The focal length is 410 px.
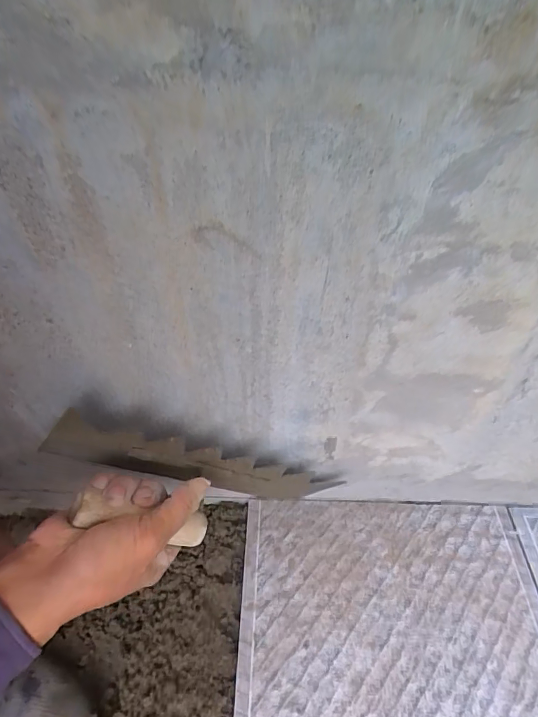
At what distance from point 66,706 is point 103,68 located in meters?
0.524

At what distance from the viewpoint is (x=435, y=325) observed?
0.289 meters

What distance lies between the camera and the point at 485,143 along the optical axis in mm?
203

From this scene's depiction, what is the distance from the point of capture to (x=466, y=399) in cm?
34.5

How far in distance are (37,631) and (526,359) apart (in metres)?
0.382

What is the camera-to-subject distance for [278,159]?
21.2 cm

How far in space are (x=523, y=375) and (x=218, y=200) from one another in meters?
0.266

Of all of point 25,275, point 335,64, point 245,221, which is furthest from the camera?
point 25,275

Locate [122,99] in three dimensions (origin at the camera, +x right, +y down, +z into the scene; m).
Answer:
(-0.067, -0.118, 0.187)

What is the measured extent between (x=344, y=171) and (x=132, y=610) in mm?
468

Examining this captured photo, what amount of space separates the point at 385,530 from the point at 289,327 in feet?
0.957

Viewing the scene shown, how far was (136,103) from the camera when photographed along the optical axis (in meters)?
0.189

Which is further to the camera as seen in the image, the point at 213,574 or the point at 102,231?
the point at 213,574

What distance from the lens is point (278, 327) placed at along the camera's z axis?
295 millimetres

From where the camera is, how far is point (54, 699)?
0.397m

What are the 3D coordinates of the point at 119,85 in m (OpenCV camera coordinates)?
(-0.067, -0.121, 0.183)

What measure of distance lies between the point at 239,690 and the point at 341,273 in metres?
0.371

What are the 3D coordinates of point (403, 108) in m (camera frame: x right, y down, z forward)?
(0.064, -0.120, 0.197)

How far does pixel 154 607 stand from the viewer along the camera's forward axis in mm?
429

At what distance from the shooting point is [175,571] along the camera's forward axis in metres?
0.445

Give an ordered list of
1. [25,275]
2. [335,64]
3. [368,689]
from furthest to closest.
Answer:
[368,689], [25,275], [335,64]

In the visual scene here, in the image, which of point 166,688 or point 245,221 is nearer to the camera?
point 245,221

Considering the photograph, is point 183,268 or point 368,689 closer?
point 183,268
